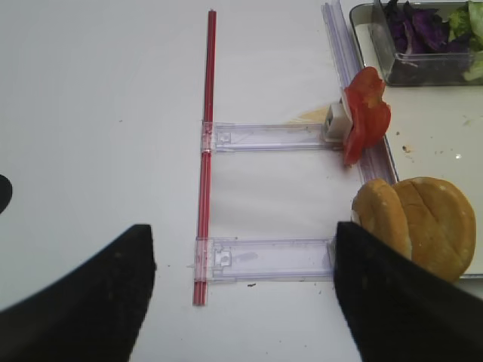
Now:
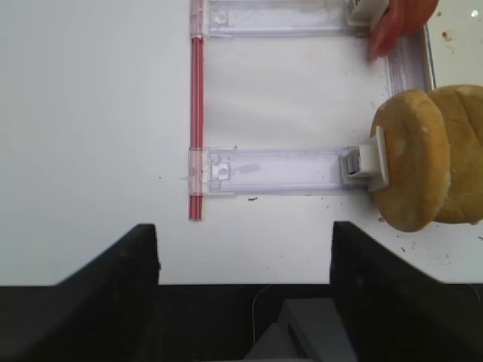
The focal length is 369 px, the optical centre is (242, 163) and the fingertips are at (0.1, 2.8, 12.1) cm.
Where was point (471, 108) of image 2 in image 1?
[424, 193]
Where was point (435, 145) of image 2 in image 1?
[394, 214]
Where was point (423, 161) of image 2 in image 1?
[386, 229]
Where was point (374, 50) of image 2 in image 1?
[346, 158]
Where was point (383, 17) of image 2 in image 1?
[350, 133]
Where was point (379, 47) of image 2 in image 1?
[349, 155]
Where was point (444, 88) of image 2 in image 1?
[402, 181]
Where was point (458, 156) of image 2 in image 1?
[421, 232]
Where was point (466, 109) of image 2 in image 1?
[421, 194]
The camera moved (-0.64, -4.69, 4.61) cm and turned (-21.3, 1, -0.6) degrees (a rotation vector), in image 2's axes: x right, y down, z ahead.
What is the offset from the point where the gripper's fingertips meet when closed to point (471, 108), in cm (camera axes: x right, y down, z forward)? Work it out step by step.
Match in image 1: (424, 193)
Lens distortion: small
With the camera's turn undone = (424, 193) rotated by (21.3, -1, 0.6) degrees = (423, 55)
Disparity in y = 55 - 108 = -53 px
Pixels from centre = 55 - 163 = -108 px
Depth = (focal length × move down - pixels from centre × move ahead) / disparity = (369 × (-4.69) - (-108) × 4.61) / (-53) = (-1730.61 - (-497.88)) / (-53) = -1232.73 / (-53) = 23.3 cm
Right of the camera ≈ 14.3 cm
Down from the camera ≈ -3.5 cm
From the fingertips = (right, down, depth) - fingertips = (14.3, -3.5, 23.3) - (0.1, 2.8, 12.1) = (14.2, -6.3, 11.2) cm
If I closed now, would that point be between the fingertips? no
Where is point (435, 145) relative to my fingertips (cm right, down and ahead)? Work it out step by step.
Match in image 1: (394, 214)
Lens distortion: small
With the camera's turn undone = (394, 214) rotated by (21.3, -1, 0.6) degrees = (389, 77)
Disparity in y = 77 - 145 = -68 px
Pixels from centre = 77 - 163 = -86 px
Depth = (focal length × move down - pixels from centre × move ahead) / disparity = (369 × (-4.69) - (-86) × 4.61) / (-68) = (-1730.61 - (-396.46)) / (-68) = -1334.15 / (-68) = 19.6 cm
Right of the camera = (x - centre x) × depth / focal length = (435 - 242) × 19.6 / 369 = 10.3 cm
Down from the camera = (y - centre y) × depth / focal length = (145 - 163) × 19.6 / 369 = -1.0 cm
From the fingertips = (right, down, depth) - fingertips = (10.3, -1.0, 19.6) - (0.1, 2.8, 12.1) = (10.2, -3.8, 7.5) cm
If I closed now, would that point be between the fingertips? no
